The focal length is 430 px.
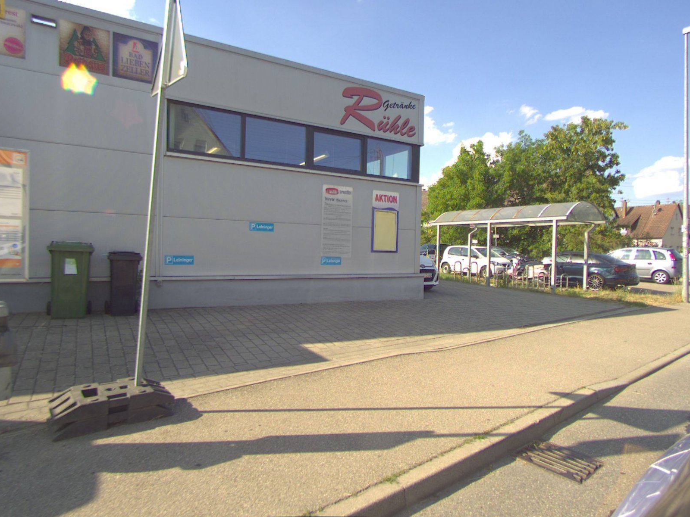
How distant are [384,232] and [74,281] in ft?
20.3

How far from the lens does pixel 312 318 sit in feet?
23.4

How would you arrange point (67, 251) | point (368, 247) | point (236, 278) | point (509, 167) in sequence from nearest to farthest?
point (67, 251) → point (236, 278) → point (368, 247) → point (509, 167)

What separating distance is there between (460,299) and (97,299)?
25.5 ft

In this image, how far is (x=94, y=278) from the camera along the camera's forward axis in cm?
659

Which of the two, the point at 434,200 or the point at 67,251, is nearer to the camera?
the point at 67,251

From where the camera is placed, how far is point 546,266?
16.6m

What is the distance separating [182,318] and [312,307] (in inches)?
98.5

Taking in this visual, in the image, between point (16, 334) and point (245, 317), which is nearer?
point (16, 334)

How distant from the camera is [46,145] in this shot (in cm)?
625

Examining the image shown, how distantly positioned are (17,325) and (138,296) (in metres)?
1.95

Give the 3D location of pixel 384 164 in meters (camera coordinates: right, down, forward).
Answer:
(1.05, -2.41, 11.40)

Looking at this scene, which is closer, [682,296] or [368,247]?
[368,247]

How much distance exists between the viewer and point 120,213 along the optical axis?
6874 millimetres

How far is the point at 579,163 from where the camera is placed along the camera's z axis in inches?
1384

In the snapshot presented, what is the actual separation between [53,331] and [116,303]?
47.0 inches

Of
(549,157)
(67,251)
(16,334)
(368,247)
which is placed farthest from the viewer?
(549,157)

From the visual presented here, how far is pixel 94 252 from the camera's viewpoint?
21.9ft

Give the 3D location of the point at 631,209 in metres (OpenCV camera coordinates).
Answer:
(49.00, -8.10, 76.40)

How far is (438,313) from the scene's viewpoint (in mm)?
8627

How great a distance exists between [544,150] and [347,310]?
34100 millimetres

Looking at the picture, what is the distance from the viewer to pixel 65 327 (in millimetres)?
5281

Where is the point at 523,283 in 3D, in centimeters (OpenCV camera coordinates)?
(615, 84, 1523)
